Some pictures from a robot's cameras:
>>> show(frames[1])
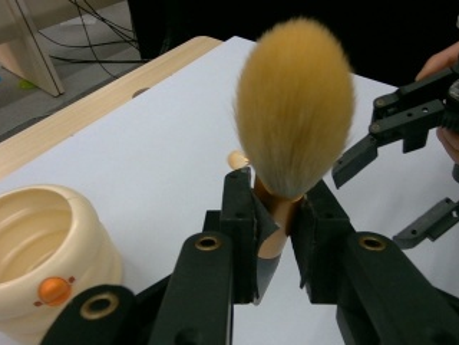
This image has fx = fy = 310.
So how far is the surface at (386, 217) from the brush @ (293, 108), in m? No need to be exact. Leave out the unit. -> 0.33
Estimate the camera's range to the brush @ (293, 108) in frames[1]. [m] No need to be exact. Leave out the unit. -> 0.06
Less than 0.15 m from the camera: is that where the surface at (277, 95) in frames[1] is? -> Yes
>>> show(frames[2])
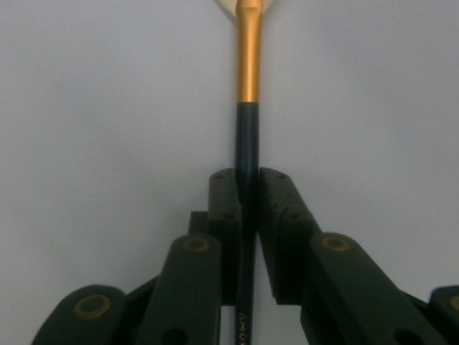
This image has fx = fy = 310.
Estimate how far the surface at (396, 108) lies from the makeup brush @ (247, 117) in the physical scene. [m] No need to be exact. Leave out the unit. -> 0.06
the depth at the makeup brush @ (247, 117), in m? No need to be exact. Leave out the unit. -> 0.10
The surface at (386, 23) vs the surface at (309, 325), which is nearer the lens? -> surface at (309, 325)
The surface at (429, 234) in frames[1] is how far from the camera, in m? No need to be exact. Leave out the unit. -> 0.18
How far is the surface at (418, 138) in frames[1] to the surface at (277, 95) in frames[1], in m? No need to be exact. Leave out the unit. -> 0.22
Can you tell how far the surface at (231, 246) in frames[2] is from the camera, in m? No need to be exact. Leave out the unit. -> 0.07
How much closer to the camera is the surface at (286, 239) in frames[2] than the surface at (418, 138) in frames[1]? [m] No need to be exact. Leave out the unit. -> 0.16
